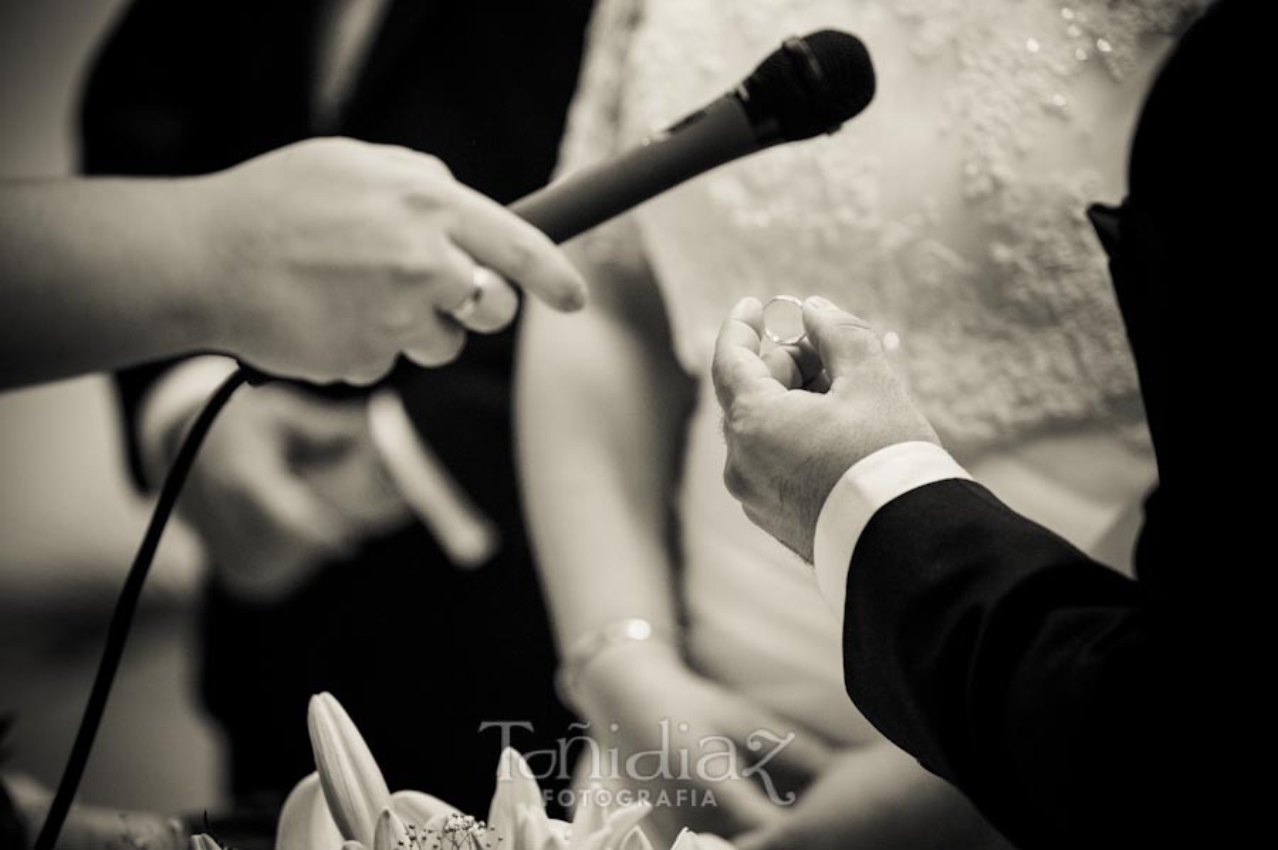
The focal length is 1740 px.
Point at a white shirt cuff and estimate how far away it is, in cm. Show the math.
Location: (866, 504)
Edges: (817, 585), (925, 443)
Apparent span = √((925 − 817)² + (585 − 443)²) = 178 px
Physical span ≈ 7.3 cm
Depth = focal length × physical span ÷ apparent span = 1740 × 7.3 ÷ 178 = 71.4 cm
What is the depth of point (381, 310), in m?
0.746
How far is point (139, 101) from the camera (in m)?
0.867
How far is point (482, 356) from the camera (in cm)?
90.7
